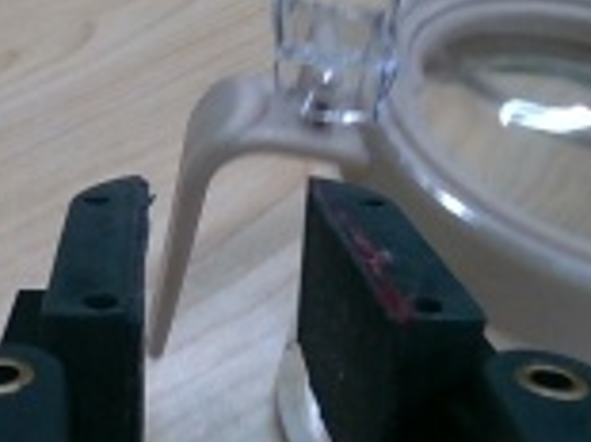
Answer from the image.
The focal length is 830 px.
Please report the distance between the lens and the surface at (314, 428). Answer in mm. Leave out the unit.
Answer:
186
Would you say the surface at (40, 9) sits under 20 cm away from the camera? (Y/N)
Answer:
N.
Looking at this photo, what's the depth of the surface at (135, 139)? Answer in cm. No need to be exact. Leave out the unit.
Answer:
26
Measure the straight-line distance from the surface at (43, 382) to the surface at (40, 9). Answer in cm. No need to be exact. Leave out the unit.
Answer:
26
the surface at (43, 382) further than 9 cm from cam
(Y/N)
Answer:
N.
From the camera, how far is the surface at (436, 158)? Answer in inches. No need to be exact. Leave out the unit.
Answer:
5
